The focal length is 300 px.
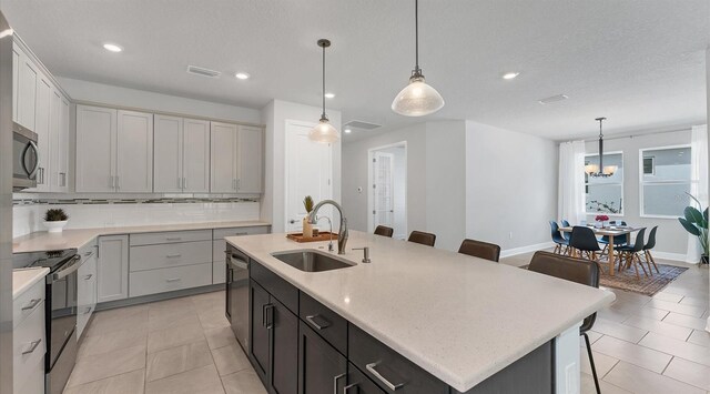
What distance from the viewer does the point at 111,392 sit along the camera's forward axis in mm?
2000

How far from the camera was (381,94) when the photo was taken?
405 centimetres

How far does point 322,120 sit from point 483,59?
1.73 metres

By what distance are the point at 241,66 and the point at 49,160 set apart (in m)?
2.04

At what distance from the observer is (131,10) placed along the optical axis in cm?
220

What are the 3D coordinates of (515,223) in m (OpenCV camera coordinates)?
(3.41, 0.57, 6.39)

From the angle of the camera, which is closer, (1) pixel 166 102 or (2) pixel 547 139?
(1) pixel 166 102

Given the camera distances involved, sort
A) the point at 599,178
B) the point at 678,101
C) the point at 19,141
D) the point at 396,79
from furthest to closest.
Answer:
the point at 599,178 > the point at 678,101 > the point at 396,79 > the point at 19,141

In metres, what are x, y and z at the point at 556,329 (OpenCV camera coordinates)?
(0.65, 0.43, 0.97)

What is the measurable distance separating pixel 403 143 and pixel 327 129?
3.59 m

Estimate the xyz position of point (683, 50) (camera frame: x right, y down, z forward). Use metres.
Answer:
(3.06, -1.36, 2.80)

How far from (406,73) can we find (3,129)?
315 cm

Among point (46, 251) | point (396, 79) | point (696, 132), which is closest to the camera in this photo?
point (46, 251)

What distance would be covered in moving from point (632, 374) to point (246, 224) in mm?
4067

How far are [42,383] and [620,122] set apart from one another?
8.03m

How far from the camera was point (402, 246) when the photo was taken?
96.0 inches

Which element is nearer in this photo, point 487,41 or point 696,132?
point 487,41

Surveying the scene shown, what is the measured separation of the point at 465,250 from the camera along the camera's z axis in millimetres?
2426

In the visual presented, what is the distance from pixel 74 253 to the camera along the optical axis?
2316 mm

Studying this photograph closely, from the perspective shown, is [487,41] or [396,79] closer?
[487,41]

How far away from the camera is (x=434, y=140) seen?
5.49 meters

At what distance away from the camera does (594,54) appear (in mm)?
2904

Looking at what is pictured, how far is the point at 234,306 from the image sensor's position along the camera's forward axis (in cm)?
259
